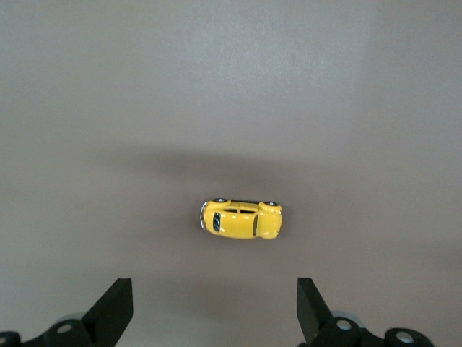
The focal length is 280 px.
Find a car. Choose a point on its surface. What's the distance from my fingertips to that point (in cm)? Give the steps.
Where the fingertips would meet: pixel (215, 282), depth ≈ 16.4 cm
Car: pixel (225, 217), depth ≈ 35.8 cm
Ahead = object depth - fingertip depth = 35.8 - 16.4 = 19.4 cm
Right of the fingertips ≈ 0.1 cm
Down from the fingertips ≈ -1.1 cm
Distance = sqrt(ahead^2 + right^2 + down^2) = sqrt(19.4^2 + 0.1^2 + (-1.1)^2) = 19.4 cm
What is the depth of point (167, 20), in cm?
32.9
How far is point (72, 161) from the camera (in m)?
0.373
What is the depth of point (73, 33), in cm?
33.4
